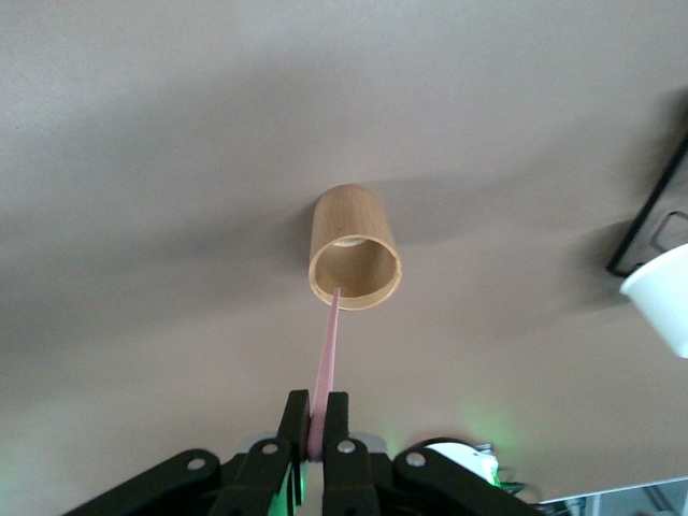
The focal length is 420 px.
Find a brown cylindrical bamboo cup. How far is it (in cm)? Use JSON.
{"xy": [355, 257], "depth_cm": 46.0}
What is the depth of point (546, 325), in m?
0.572
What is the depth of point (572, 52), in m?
0.399
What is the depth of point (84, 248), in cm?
49.1
